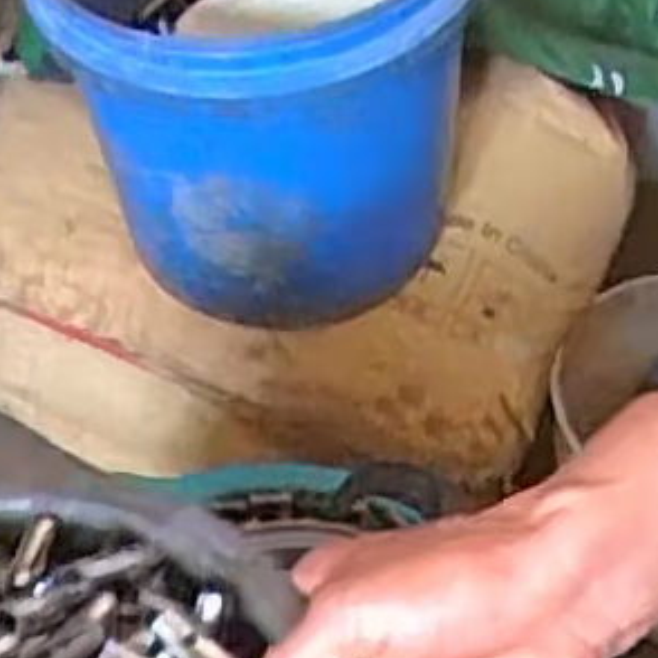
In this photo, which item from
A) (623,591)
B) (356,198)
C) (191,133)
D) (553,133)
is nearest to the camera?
(623,591)

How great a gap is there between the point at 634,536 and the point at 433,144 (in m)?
0.459

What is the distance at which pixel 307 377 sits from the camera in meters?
0.897

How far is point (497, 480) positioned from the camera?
883 mm

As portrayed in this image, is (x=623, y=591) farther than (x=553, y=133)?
No

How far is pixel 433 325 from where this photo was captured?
0.897 meters

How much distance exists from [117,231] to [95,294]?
1.96 inches

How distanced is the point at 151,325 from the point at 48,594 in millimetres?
516

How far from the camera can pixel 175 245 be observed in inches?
32.32

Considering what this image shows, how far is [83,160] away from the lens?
3.217 ft

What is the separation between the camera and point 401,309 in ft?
2.945

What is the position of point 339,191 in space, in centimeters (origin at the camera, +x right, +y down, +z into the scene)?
(0.6, -8.5, 80.2)

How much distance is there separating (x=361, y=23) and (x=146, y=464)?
454 mm

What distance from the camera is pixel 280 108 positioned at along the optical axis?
0.699 meters

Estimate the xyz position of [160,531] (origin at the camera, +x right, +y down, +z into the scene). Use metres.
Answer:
(-0.060, 0.071, 0.467)

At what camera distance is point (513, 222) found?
1.033 meters

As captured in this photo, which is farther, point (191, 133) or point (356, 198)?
point (356, 198)

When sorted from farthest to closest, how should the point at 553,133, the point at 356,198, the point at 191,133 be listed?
the point at 553,133 > the point at 356,198 > the point at 191,133

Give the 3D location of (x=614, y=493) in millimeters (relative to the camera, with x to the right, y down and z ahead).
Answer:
(87, 50, 414)

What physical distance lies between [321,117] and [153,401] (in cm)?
33.8

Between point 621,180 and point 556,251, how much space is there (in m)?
0.076

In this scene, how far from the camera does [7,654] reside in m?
0.420

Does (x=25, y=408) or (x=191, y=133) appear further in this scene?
(x=25, y=408)
